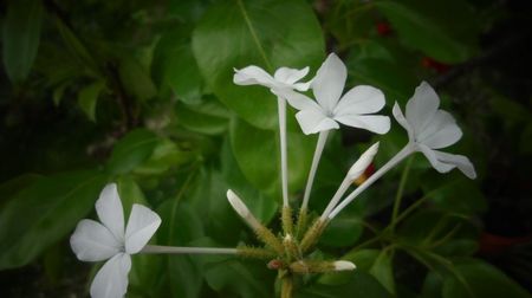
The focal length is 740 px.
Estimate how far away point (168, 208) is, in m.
0.231
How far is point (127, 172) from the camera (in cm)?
23.0
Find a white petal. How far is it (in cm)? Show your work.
Pixel: (330, 82)
Edges: (324, 109), (335, 54)
Apparent span = √((335 - 324)² + (109 - 54)²) = 56 px
True span ≈ 1.2 cm
Distance from the camera = focal length · true span / apparent span = 740 · 1.2 / 56 = 15.9 cm
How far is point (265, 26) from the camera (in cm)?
20.9
